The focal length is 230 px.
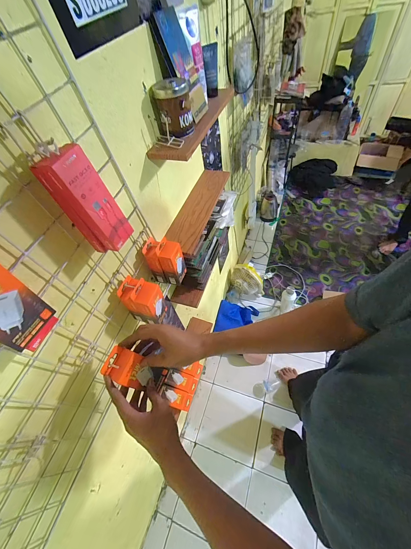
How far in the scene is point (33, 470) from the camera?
391mm

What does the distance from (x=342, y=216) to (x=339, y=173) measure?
60.2 centimetres

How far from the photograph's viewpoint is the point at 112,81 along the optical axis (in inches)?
15.33

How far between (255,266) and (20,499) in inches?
64.65

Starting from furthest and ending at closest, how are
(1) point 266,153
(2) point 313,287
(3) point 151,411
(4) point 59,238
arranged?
(1) point 266,153 → (2) point 313,287 → (3) point 151,411 → (4) point 59,238

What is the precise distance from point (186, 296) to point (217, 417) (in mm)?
848

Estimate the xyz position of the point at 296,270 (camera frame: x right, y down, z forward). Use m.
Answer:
(0.682, -0.031, 1.720)

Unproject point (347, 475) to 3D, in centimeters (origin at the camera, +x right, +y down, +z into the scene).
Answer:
(17.7, 24.9, 28.5)

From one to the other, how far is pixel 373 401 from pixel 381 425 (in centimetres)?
2.7

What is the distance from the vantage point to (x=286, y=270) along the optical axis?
1.723 metres

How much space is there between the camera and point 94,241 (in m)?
0.378

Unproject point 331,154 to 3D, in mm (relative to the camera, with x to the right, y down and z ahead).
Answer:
(1235, -1174, 2236)

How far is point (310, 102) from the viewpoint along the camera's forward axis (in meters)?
2.041

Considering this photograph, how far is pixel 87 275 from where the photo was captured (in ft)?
1.399

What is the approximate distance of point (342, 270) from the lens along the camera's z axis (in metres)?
1.672

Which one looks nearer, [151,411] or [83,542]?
[151,411]

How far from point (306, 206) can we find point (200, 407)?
188.4 centimetres

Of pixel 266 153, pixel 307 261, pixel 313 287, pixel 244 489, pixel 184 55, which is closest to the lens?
pixel 184 55

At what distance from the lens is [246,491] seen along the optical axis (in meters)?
1.032

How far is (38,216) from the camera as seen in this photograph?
321 millimetres

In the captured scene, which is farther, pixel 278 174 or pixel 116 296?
pixel 278 174

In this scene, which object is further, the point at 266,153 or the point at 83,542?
the point at 266,153

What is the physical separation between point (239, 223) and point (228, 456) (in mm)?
1421
